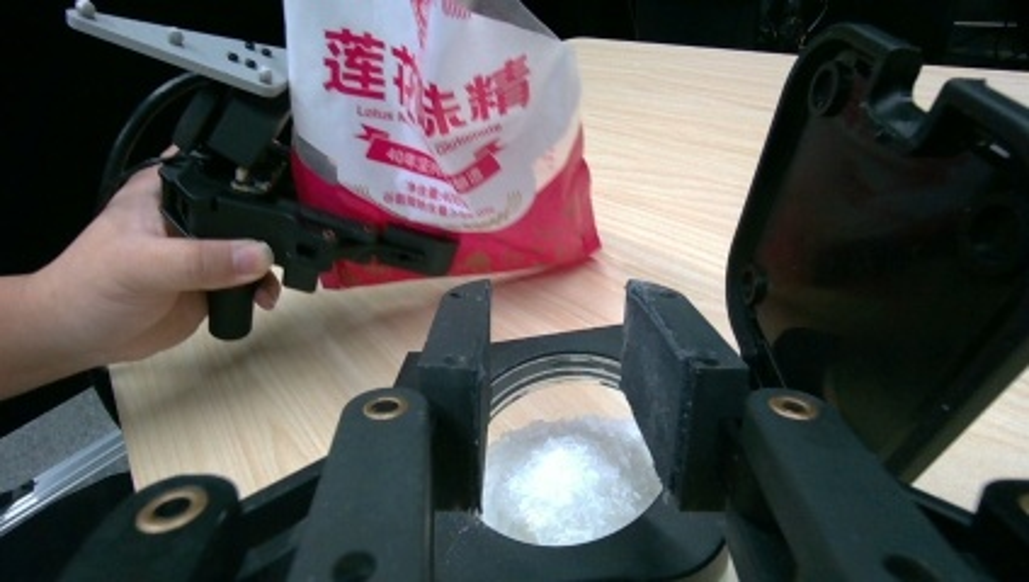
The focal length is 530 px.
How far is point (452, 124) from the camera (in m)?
0.21
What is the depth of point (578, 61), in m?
0.60
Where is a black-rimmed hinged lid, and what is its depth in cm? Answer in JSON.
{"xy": [877, 272], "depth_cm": 8.6}
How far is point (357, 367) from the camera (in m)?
0.29
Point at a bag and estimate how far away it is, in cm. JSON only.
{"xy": [433, 81], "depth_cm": 19.6}
